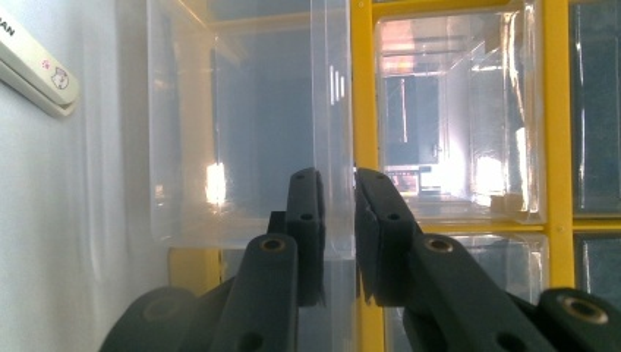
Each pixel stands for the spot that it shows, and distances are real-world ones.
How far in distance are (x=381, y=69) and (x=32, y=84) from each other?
0.503 feet

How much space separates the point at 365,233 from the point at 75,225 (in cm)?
11.2

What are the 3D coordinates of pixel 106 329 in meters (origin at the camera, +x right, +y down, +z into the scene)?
(-0.087, 0.065, 0.135)

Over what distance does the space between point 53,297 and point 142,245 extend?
47 millimetres

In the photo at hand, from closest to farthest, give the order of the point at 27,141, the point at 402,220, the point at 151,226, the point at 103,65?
1. the point at 402,220
2. the point at 27,141
3. the point at 103,65
4. the point at 151,226

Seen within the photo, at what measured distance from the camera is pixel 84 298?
125 mm

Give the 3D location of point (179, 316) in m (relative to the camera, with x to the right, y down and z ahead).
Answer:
(-0.023, 0.024, 0.055)

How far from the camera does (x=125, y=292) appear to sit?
0.147m

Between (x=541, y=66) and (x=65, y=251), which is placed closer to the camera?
(x=65, y=251)

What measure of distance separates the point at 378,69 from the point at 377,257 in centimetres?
12.9

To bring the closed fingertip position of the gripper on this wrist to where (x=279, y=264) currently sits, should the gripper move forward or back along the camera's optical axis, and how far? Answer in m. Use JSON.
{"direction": "back", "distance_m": 0.046}

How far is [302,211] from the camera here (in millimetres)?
83

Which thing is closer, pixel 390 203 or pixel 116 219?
pixel 390 203

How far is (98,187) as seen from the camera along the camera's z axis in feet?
0.439

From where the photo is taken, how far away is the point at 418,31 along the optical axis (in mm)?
180

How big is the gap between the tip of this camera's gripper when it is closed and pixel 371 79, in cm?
8.5

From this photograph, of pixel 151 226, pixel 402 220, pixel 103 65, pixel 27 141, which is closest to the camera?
pixel 402 220

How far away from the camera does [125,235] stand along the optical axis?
148 mm

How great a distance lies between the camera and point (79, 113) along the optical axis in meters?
0.126

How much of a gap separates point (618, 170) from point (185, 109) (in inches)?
9.31

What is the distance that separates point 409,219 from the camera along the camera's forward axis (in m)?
0.076

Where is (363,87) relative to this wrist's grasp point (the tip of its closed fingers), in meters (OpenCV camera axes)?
(0.020, -0.056, 0.056)

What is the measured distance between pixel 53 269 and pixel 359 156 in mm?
138

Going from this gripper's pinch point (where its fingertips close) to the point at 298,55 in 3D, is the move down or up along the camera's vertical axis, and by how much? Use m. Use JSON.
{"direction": "up", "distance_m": 0.071}

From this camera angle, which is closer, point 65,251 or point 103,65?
point 65,251

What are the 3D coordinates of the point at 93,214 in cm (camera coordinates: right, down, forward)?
(-9.0, 1.6, 13.1)

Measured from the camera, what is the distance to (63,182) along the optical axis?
0.118 meters
